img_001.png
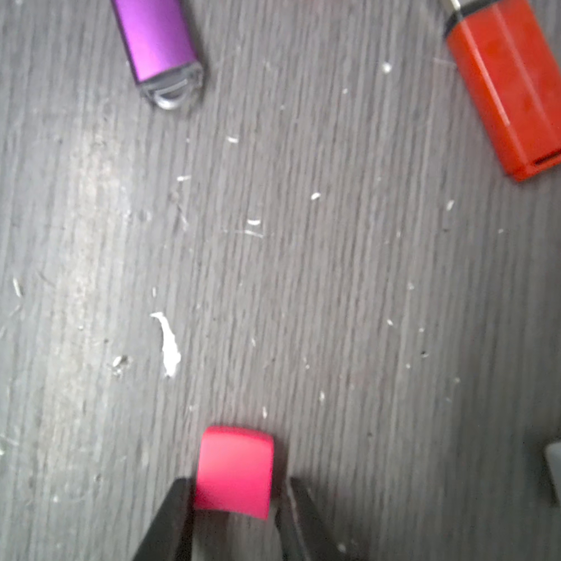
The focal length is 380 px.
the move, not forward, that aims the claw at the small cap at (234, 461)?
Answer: You'd go 3 mm to the left and 13 mm up.
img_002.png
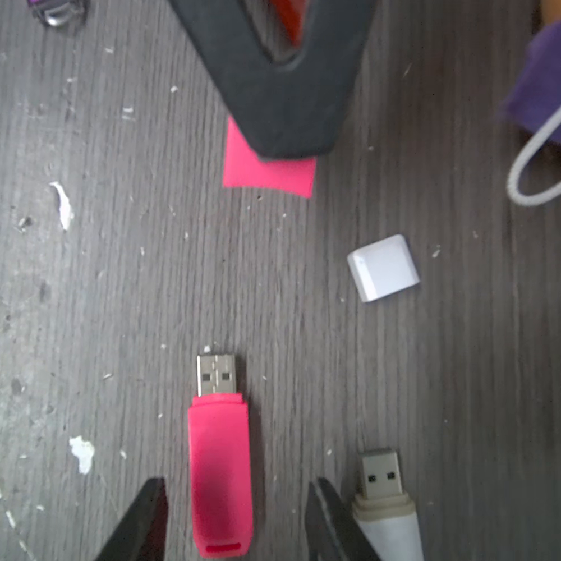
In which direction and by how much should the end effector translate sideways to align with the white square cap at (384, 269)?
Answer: 44 mm to the right, roughly.
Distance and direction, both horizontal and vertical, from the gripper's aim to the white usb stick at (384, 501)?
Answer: Shift it 42 mm to the right and 20 mm down.
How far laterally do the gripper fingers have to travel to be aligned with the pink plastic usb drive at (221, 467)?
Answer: About 7 mm to the left, I think.
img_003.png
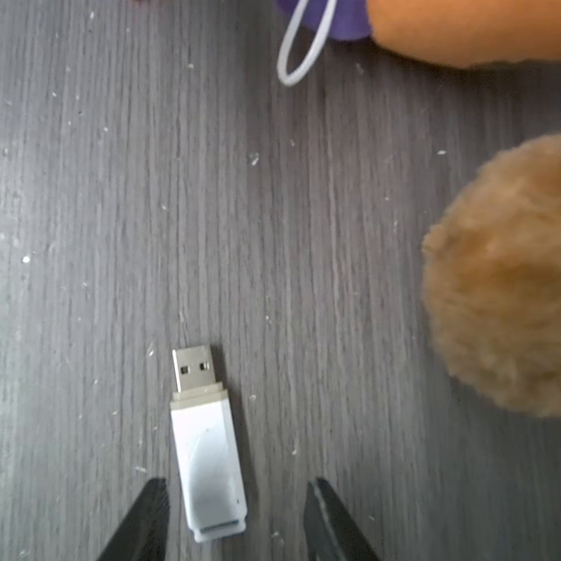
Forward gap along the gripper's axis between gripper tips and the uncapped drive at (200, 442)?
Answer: Around 18 mm forward.
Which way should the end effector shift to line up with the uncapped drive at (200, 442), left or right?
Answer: Easy: left.
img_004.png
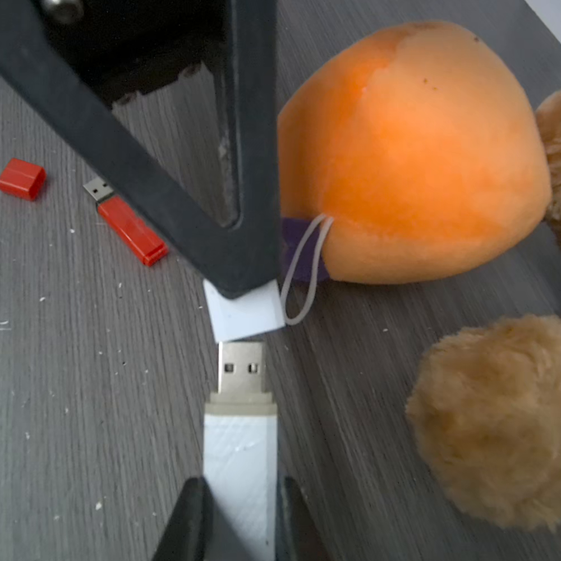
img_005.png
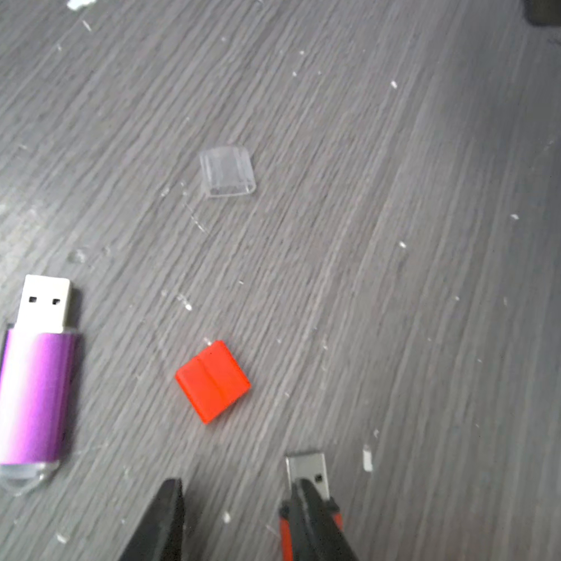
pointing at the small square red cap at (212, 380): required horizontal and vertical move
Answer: Move the gripper 10 mm to the left and 16 mm up.
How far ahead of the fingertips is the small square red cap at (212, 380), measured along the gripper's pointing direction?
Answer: 22 mm along the approach axis.
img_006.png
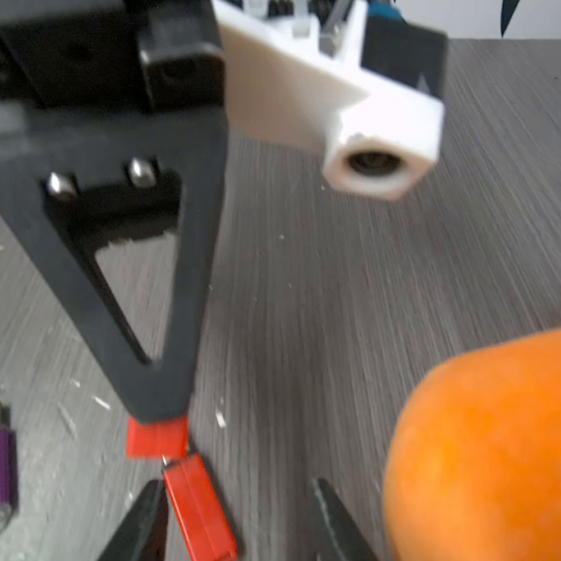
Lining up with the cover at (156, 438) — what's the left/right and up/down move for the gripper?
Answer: Adjust 25 mm to the left and 4 mm up.
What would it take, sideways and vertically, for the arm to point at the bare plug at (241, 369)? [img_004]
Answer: That's 1 mm to the left and 29 mm up.
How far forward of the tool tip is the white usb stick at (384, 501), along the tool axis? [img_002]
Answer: Roughly 12 mm ahead of the tips.
